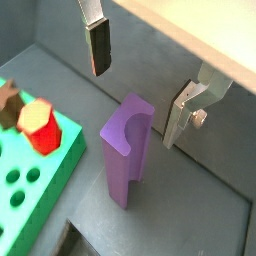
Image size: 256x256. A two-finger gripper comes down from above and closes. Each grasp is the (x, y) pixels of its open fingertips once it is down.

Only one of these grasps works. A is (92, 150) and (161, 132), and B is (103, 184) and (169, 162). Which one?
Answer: A

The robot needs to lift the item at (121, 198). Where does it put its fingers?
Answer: [[96, 149], [156, 130]]

